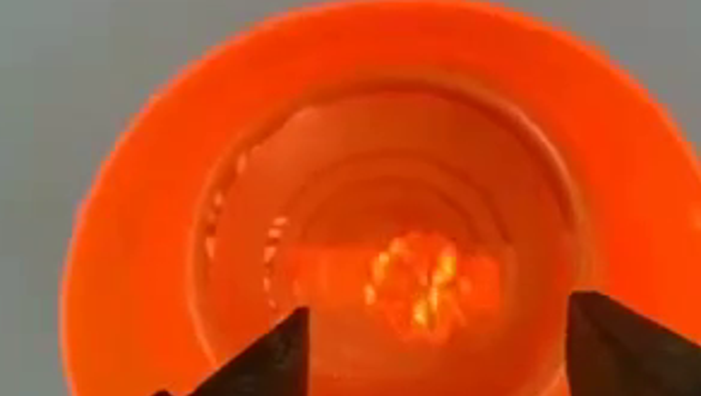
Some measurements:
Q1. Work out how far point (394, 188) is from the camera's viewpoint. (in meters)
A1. Approximately 0.169 m.

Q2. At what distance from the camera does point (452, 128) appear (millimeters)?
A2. Approximately 164 mm.

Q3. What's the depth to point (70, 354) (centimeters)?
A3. Approximately 13.6 cm.

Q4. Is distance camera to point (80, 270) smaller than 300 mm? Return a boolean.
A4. True

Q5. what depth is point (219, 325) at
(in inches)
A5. Approximately 6.6 in.

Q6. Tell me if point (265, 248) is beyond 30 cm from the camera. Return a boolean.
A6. False

